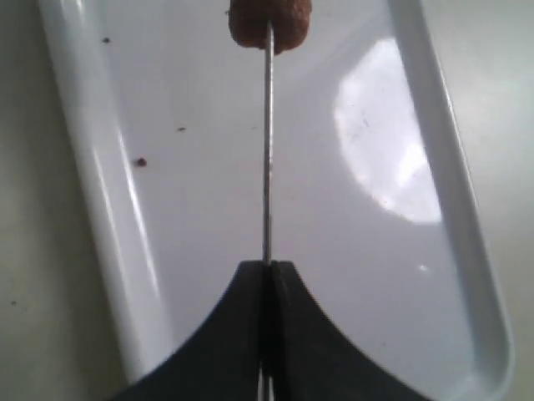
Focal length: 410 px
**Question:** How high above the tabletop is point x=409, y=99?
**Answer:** Roughly 0.0 cm.

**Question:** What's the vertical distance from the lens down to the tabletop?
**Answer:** Roughly 15.9 cm.

